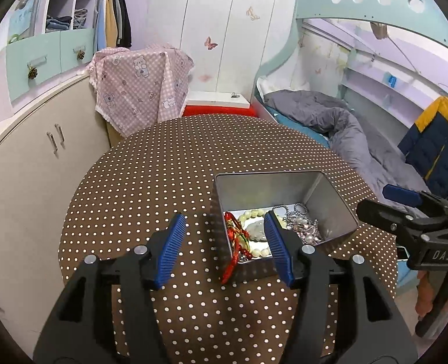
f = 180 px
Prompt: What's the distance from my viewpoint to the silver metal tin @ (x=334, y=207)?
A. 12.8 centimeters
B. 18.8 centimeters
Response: B

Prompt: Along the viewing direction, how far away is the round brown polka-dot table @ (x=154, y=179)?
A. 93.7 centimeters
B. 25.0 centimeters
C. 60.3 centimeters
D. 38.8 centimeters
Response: B

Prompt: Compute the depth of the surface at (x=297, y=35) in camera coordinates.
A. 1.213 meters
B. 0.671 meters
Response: A

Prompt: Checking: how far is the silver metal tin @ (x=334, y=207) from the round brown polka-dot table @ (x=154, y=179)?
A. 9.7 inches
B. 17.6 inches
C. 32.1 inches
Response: A

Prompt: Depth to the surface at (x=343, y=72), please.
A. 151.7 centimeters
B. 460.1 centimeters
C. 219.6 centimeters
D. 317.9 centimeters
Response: A

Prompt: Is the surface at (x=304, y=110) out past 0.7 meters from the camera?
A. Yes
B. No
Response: A

